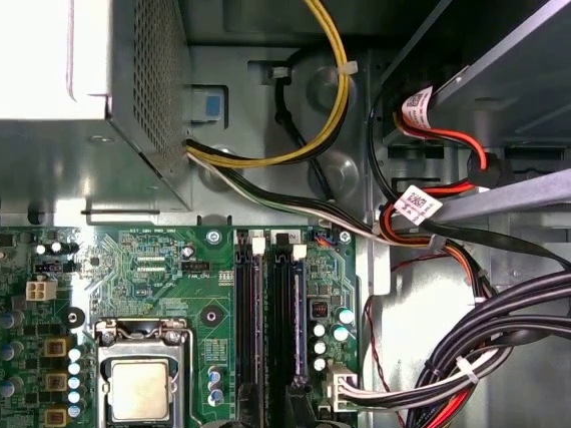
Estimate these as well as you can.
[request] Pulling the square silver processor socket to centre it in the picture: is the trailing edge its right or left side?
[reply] left
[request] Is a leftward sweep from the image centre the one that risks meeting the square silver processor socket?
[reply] yes
